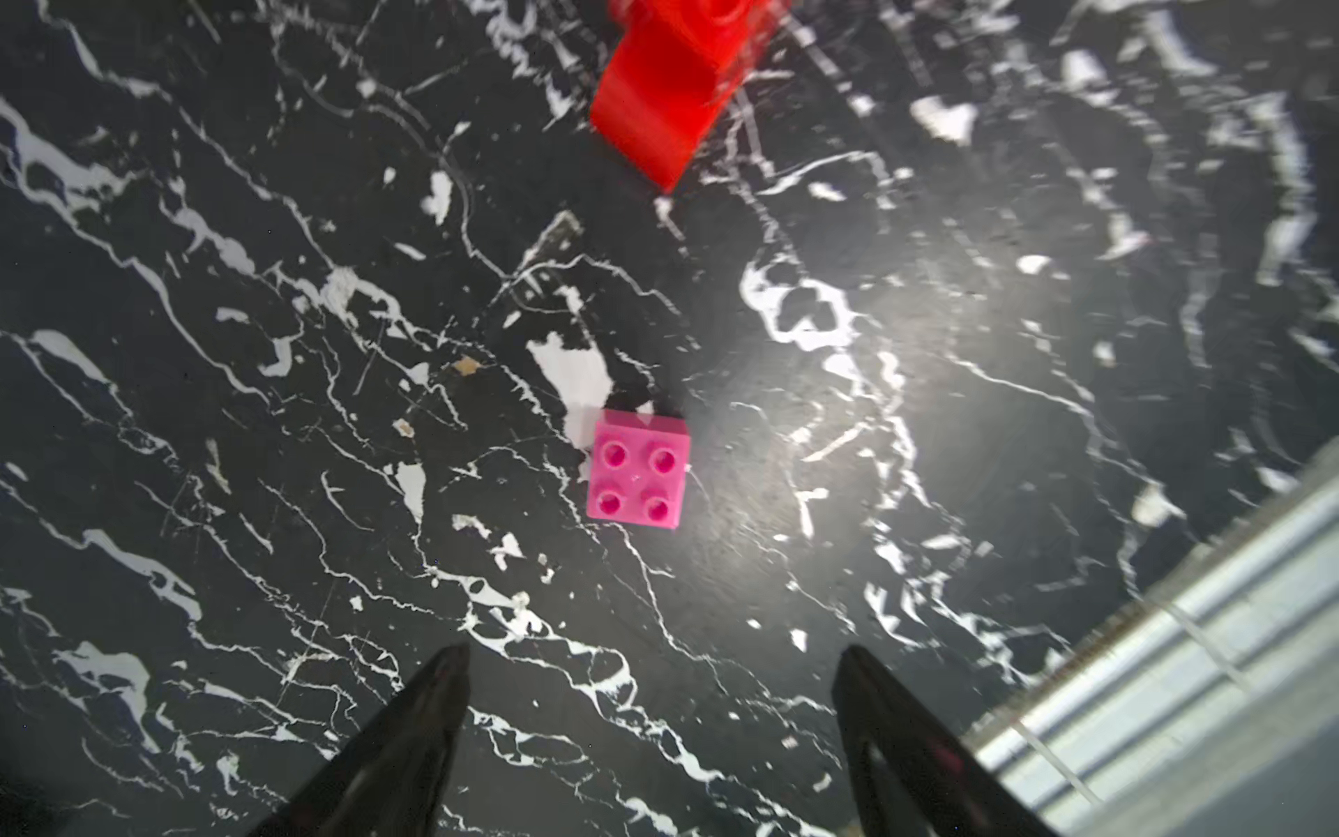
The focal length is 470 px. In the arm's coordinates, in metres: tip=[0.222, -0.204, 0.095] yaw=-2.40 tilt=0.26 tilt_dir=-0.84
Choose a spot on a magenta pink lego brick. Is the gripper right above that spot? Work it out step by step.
Magenta pink lego brick: at (639, 457)
Where the gripper would land: (653, 527)
Gap right in the image ≈ -0.004 m
Gap up in the image ≈ 0.022 m
Image right, in the arm's axes = (cos(yaw), sin(yaw)) = (cos(-2.40), sin(-2.40)) = (-0.737, -0.675)
Image up, in the arm's axes = (-sin(yaw), cos(yaw)) = (0.675, -0.737)
Move = gap right * image right + gap up * image up = -0.004 * (-0.737, -0.675) + 0.022 * (0.675, -0.737) = (0.018, -0.014) m
Target = tip + move = (0.222, -0.204) + (0.018, -0.014) = (0.240, -0.218) m
Distance to move = sqrt(0.018^2 + (-0.014)^2) = 0.023 m
Lined up (within 0.02 m)? 0.023 >= 0.02, so no
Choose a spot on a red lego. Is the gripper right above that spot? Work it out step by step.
Red lego: at (699, 44)
Where the gripper would land: (653, 527)
Gap right in the image ≈ 0.010 m
Gap up in the image ≈ 0.117 m
Image right, in the arm's axes = (cos(yaw), sin(yaw)) = (cos(-2.40), sin(-2.40)) = (-0.737, -0.675)
Image up, in the arm's axes = (-sin(yaw), cos(yaw)) = (0.675, -0.737)
Move = gap right * image right + gap up * image up = 0.010 * (-0.737, -0.675) + 0.117 * (0.675, -0.737) = (0.072, -0.093) m
Target = tip + move = (0.222, -0.204) + (0.072, -0.093) = (0.294, -0.297) m
Distance to move = sqrt(0.072^2 + (-0.093)^2) = 0.118 m
Lined up (within 0.02 m)? 0.118 >= 0.02, so no
